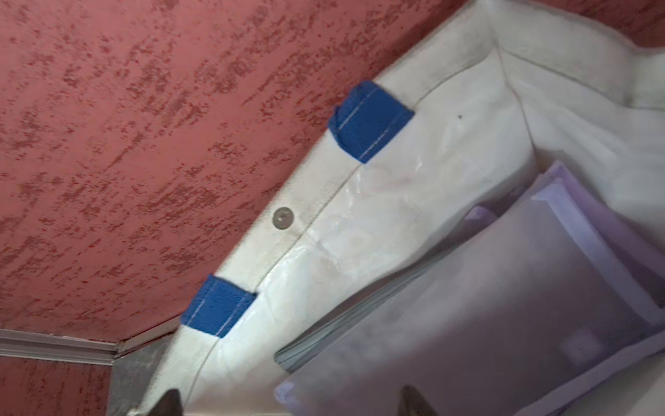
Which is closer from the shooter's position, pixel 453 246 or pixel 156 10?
pixel 156 10

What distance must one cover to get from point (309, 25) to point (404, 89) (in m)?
0.079

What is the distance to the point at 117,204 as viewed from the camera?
34.3 centimetres

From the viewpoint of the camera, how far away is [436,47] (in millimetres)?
188

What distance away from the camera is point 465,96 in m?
0.213

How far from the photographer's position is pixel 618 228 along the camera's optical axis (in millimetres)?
234

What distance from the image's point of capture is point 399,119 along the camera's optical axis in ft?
0.694

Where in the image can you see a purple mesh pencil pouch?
(499, 293)

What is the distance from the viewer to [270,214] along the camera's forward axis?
21.8 cm

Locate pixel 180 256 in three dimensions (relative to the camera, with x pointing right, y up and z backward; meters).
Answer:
(-0.206, -0.061, -0.462)

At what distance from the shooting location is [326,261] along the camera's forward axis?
0.814 feet

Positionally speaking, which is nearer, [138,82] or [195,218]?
[138,82]

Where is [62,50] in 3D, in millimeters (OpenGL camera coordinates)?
(-170, 93, -205)

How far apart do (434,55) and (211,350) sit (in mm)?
217

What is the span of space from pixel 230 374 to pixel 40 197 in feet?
0.810

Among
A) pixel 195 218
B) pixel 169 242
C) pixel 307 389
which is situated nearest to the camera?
pixel 307 389

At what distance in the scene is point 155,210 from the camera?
14.35 inches

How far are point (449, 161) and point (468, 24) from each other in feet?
0.256
